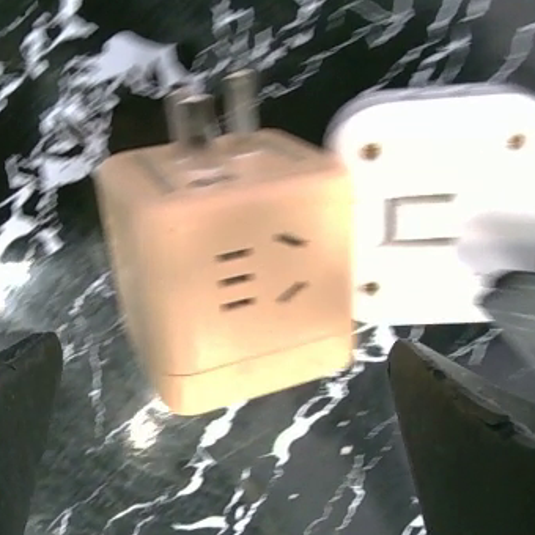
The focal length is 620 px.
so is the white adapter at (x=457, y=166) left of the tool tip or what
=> No
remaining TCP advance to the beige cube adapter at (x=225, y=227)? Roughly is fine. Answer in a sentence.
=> To be level with the beige cube adapter at (x=225, y=227), the gripper must still advance 14mm.
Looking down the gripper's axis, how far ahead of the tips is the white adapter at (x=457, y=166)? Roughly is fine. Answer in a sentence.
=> The forward distance from the fingertips along the tool axis to the white adapter at (x=457, y=166) is 39mm.
